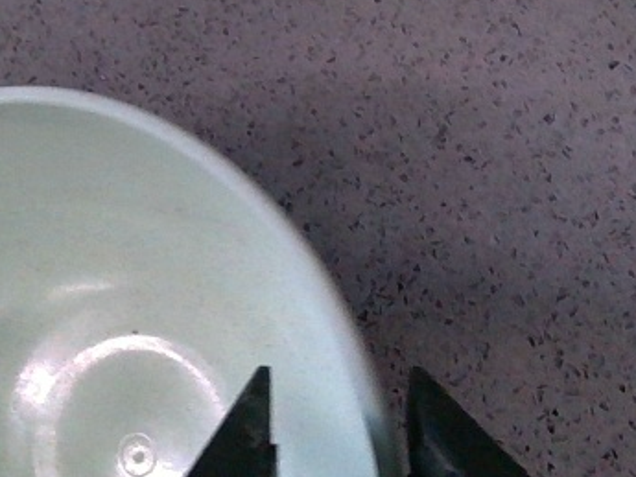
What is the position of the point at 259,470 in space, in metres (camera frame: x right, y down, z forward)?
(-0.006, 0.024, 0.077)

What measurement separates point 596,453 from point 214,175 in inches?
4.80

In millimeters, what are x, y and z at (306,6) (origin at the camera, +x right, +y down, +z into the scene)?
(-3, -68, 214)

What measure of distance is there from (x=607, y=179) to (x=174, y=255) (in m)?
0.116

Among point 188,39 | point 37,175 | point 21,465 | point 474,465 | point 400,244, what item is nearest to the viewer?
point 474,465

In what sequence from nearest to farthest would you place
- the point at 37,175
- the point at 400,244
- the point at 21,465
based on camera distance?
the point at 37,175 → the point at 21,465 → the point at 400,244

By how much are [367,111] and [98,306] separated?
0.297 ft

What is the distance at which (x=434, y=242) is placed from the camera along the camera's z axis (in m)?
0.192

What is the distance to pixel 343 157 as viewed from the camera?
0.200 meters

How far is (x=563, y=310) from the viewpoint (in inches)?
7.31

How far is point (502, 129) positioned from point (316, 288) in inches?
4.80

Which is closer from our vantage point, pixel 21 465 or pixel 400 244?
pixel 21 465

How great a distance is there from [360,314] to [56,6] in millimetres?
132

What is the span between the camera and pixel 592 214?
0.631 feet

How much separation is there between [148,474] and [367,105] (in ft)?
0.365

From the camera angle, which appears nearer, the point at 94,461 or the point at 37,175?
the point at 37,175

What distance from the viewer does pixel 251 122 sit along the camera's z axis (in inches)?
8.04

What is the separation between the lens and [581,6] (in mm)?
210

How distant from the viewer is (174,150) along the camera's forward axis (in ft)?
0.341

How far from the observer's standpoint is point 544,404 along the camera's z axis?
17.9cm

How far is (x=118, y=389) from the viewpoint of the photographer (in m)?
0.166

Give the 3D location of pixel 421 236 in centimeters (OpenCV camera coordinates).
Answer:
(2.6, -0.1, 19.2)
